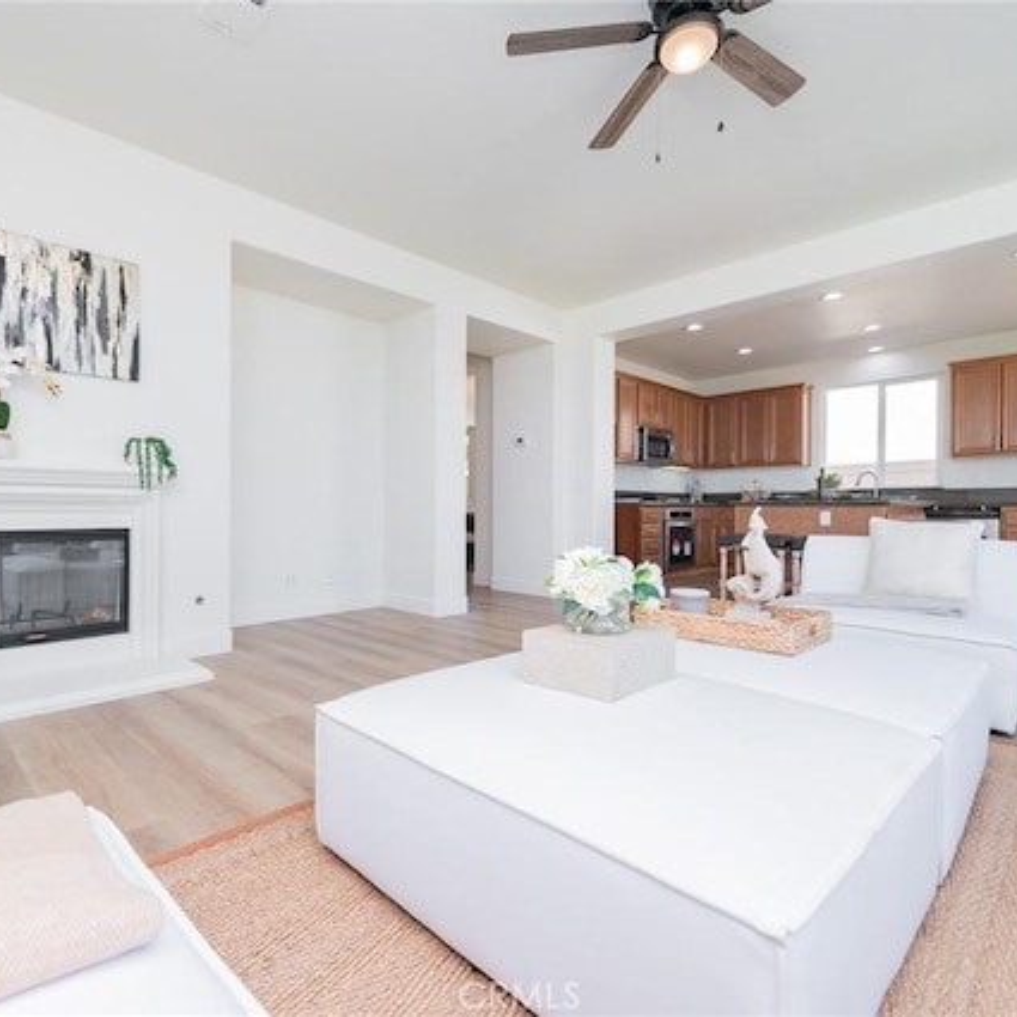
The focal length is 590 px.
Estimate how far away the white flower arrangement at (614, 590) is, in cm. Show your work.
Opposite edges: (549, 589), (665, 589)
Real span: about 29.8 cm
Span in the image = 665 - 549 = 116 px
Distance = focal length * real span / span in the image = 590 * 29.8 / 116 = 151.6 cm
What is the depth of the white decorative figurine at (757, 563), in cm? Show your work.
Opposite edges: (762, 509), (730, 596)
Real span: about 36.4 cm
Span in the image = sqrt((762 - 730)^2 + (596 - 509)^2) = 93 px
Distance = focal length * real span / span in the image = 590 * 36.4 / 93 = 230.9 cm
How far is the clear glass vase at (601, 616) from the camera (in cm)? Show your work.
Opposite edges: (561, 617), (632, 615)
Real span: about 18.4 cm
Span in the image = sqrt((632 - 561)^2 + (617 - 615)^2) = 71 px
Distance = focal length * real span / span in the image = 590 * 18.4 / 71 = 152.9 cm
